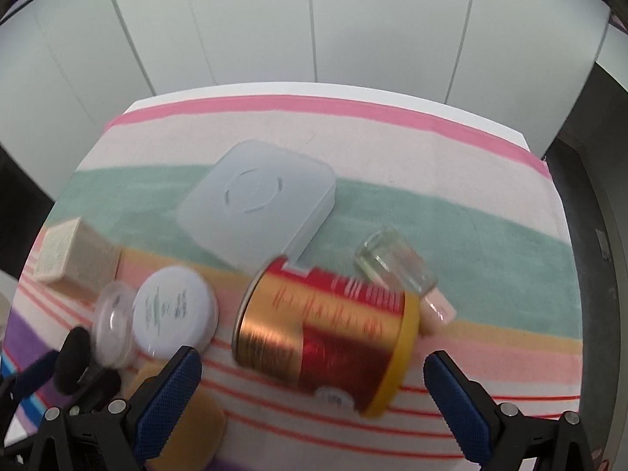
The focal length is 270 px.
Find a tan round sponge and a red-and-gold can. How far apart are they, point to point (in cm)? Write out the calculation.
Tan round sponge: at (188, 439), depth ≈ 10.7 cm
Red-and-gold can: at (325, 332), depth ≈ 8.8 cm
Gap across the image ≈ 9.3 cm
Depth gap = 10.7 − 8.8 = 1.9 cm
Distance = √(gap across the image² + depth gap²) = √(9.3² + 1.9²) = 9.5 cm
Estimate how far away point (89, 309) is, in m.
0.155
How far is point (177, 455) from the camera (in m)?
0.103
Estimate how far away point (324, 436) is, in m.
0.120
